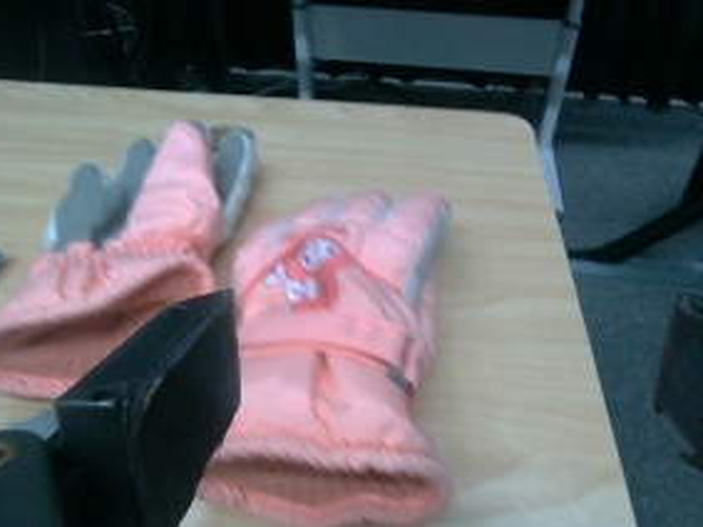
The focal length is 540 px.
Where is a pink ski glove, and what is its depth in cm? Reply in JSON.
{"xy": [98, 289], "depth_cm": 21.9}
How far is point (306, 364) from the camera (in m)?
0.185
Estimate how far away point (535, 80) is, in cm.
201.0
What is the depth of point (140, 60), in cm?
178.6
